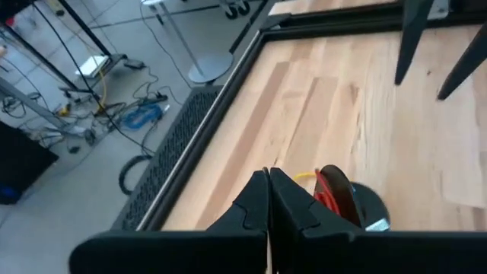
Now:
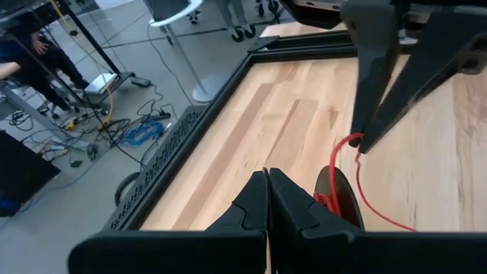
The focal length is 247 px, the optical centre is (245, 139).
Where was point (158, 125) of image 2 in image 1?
[156, 108]
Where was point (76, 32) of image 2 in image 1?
[62, 12]
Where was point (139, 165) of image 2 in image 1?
[140, 148]
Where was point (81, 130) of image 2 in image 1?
[76, 115]
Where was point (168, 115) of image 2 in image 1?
[165, 97]
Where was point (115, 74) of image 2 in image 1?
[106, 57]
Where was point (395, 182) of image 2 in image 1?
[420, 152]
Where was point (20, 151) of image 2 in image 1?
[18, 139]
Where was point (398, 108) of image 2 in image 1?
moved
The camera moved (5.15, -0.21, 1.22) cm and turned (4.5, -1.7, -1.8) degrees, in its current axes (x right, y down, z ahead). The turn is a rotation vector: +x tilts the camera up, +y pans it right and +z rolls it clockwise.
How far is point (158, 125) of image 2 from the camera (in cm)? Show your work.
In image 1: (156, 108)
Lens distortion: small
Without the rotation = (156, 108) rotated by (-4.5, 1.7, 1.8) degrees = (165, 125)
Shift in x = 165 − 158 = 7 px, too small to triangulate
Depth by eye ≈ 189.8 cm
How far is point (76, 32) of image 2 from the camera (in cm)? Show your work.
In image 1: (62, 12)
Lens distortion: small
Without the rotation = (62, 12) rotated by (-4.5, 1.7, 1.8) degrees = (83, 33)
Shift in x = 83 − 76 = 7 px, too small to triangulate
Depth by eye ≈ 207.8 cm
